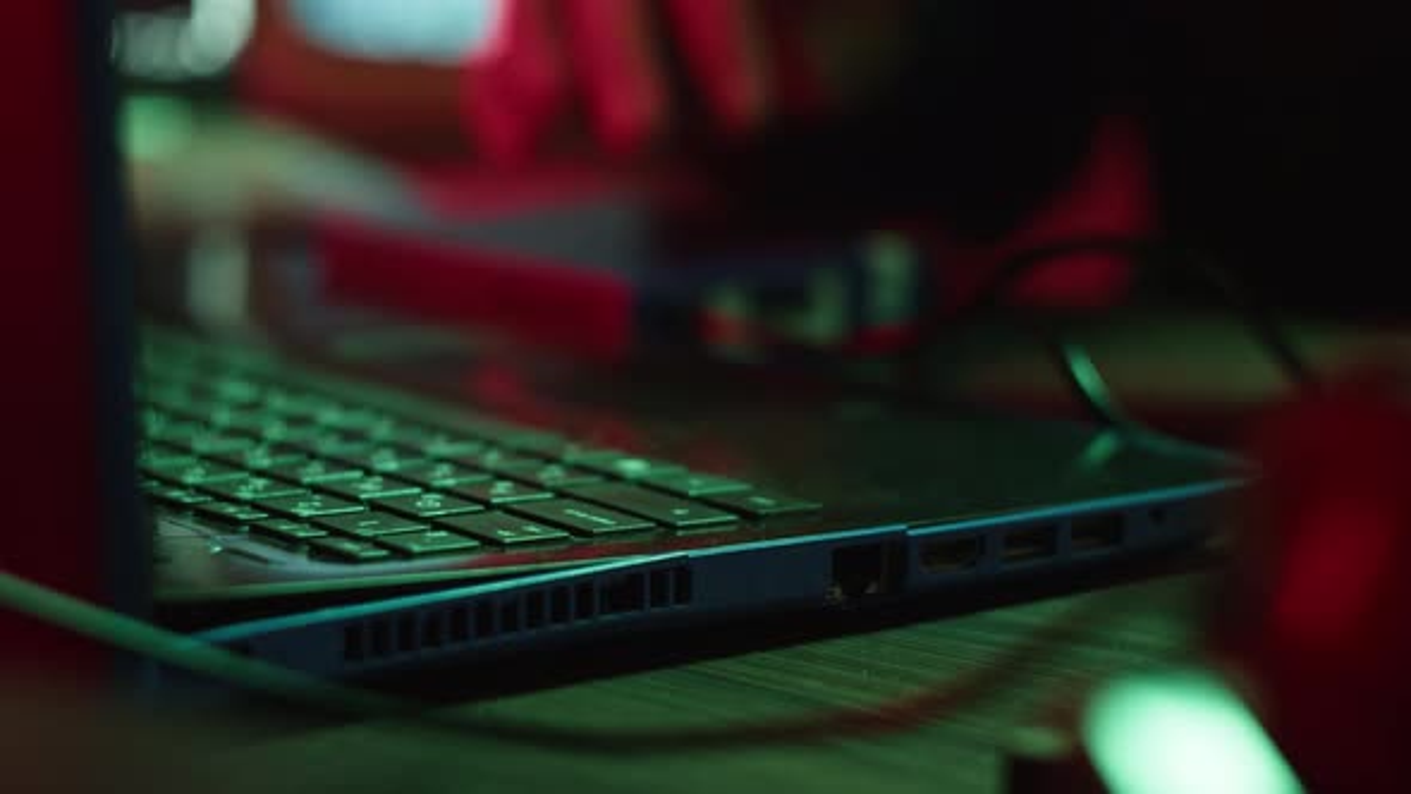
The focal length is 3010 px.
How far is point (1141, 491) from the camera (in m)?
0.676
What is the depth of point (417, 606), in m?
0.568
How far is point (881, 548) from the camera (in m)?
0.625
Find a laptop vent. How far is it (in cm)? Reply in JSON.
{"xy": [512, 615], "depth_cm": 57.9}
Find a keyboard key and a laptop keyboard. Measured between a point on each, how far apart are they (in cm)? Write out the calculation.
Keyboard key: at (654, 505), depth ≈ 63.5 cm
Laptop keyboard: at (398, 469), depth ≈ 66.7 cm
Difference in the image plane ≈ 5.8 cm
Depth difference = 66.7 − 63.5 = 3.2 cm
Distance = √(difference in the image plane² + depth difference²) = √(5.8² + 3.2²) = 6.6 cm
